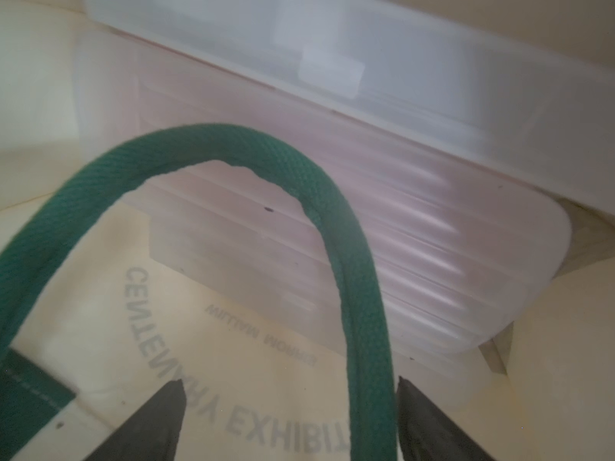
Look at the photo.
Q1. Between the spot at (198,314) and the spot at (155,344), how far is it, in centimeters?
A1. 2.8 cm.

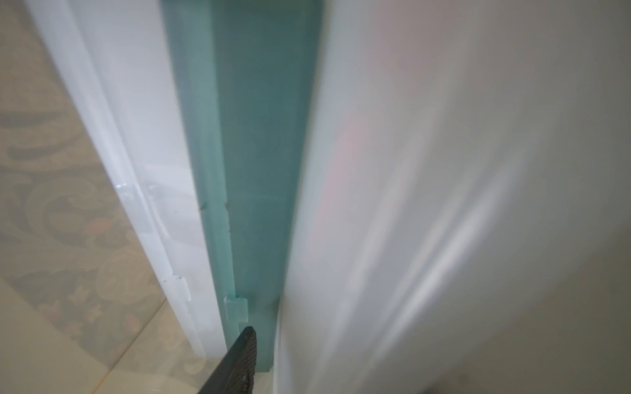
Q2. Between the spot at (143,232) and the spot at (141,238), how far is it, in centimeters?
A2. 0.4 cm.

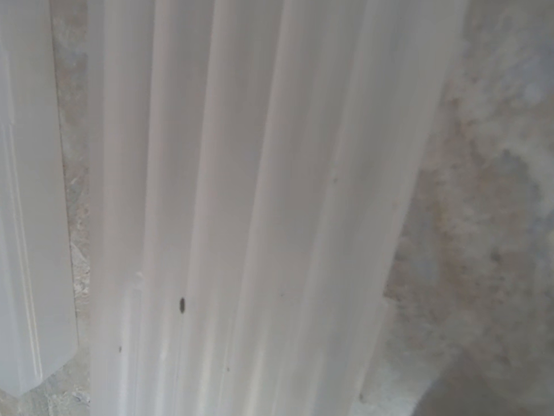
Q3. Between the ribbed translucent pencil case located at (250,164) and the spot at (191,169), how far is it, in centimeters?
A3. 1.8 cm.

